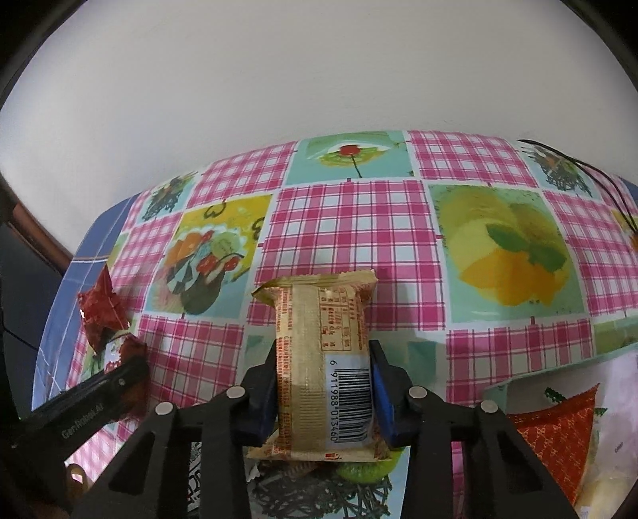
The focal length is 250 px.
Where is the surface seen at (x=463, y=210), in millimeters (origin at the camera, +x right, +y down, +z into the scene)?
(101, -51, 152)

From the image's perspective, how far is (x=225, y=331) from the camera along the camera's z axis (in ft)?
0.499

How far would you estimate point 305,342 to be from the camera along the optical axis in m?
0.095

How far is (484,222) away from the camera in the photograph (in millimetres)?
143

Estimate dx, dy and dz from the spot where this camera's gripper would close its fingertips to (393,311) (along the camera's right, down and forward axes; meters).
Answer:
(0.038, -0.020, 0.004)

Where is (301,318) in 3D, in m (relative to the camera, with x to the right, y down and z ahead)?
(-0.009, 0.015, 0.100)

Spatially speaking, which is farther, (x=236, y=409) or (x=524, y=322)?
(x=524, y=322)

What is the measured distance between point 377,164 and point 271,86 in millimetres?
150

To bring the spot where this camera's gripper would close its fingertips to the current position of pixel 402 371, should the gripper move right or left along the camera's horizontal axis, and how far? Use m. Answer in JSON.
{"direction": "right", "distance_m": 0.031}

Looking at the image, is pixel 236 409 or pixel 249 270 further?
pixel 249 270

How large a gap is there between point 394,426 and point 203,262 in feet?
0.598

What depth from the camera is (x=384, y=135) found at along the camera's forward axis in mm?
216

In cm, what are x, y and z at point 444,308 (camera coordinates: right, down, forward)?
(6.8, 1.5, 12.6)

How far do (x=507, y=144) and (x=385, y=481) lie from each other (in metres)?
0.316

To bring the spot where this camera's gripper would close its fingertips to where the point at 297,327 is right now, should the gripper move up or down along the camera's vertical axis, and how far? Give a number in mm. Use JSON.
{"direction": "up", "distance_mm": 18}

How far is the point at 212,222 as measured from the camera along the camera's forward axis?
0.683 feet

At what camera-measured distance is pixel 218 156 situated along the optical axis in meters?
0.278

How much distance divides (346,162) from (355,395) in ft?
0.629

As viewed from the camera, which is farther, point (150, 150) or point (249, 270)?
point (150, 150)

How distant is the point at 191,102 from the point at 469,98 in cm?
32.6

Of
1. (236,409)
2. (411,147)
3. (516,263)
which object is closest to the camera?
(236,409)

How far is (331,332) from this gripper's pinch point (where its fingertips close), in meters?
0.035

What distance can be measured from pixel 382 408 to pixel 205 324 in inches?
5.27

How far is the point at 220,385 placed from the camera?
13.5 cm

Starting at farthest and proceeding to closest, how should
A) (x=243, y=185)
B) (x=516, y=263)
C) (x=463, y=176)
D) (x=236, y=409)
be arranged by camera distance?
(x=243, y=185)
(x=463, y=176)
(x=516, y=263)
(x=236, y=409)

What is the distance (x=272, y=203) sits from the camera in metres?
0.198

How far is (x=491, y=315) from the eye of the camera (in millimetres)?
116
